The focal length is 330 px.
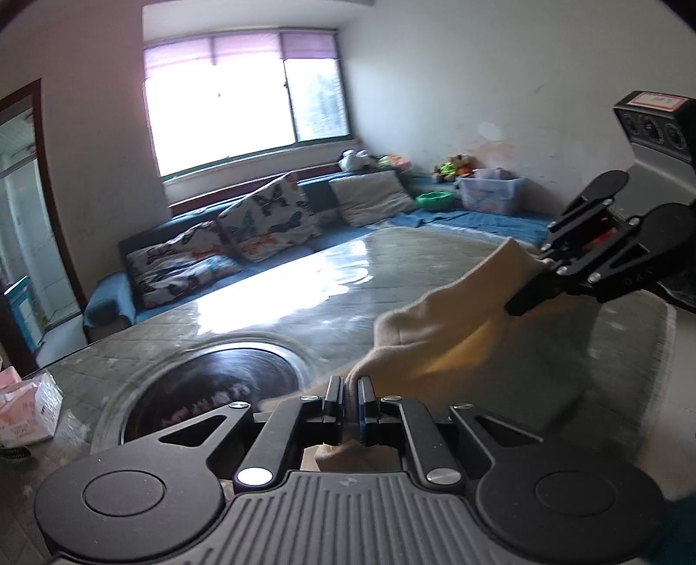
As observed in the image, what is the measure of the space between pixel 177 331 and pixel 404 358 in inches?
17.97

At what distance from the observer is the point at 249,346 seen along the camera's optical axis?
423 millimetres

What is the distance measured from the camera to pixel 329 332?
421 millimetres

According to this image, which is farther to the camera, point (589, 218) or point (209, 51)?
point (209, 51)

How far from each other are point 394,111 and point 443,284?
8.946 feet

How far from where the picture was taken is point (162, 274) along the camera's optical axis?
1601 mm

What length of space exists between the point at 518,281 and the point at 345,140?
10.959ft

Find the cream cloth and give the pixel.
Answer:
(444, 348)

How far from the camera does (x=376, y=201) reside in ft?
7.78

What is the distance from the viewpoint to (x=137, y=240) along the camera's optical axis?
1676mm

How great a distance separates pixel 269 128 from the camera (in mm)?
2700

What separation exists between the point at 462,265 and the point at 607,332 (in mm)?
297

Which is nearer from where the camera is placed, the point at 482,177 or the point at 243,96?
the point at 482,177

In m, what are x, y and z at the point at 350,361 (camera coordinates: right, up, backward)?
(0.000, -0.063, -0.356)

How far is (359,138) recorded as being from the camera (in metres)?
3.11

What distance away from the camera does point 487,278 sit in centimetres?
19.9

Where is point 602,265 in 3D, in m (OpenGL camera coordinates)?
(0.155, 0.024, -0.153)

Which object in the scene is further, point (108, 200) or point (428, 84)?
point (428, 84)
